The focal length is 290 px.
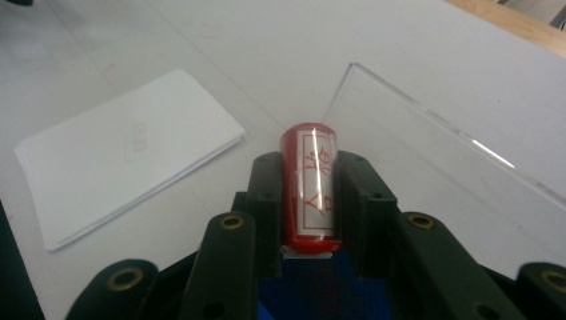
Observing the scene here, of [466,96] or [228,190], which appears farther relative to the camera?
[466,96]

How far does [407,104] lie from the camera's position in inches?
10.53

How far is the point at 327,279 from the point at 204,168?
0.119m

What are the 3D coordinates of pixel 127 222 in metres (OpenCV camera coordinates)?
(-0.106, 0.043, 0.197)

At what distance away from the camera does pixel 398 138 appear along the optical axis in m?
0.245

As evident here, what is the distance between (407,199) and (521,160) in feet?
0.356

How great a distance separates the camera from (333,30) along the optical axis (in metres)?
0.330

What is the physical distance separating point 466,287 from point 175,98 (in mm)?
257

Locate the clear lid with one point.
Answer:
(433, 160)

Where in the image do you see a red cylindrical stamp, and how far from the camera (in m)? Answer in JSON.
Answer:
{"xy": [309, 186], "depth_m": 0.092}

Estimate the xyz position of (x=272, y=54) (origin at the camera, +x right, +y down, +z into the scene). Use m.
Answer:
(-0.010, -0.110, 0.303)

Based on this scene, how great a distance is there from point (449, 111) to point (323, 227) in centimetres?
23.3

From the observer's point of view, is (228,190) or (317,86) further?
(317,86)

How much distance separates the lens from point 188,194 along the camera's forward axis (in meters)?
0.210

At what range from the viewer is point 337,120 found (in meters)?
0.254

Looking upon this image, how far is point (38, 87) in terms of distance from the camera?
26.6cm

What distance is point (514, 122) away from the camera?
259mm

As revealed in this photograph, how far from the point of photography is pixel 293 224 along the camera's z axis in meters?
0.089

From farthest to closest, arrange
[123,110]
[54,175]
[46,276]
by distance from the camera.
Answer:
[123,110] > [54,175] > [46,276]
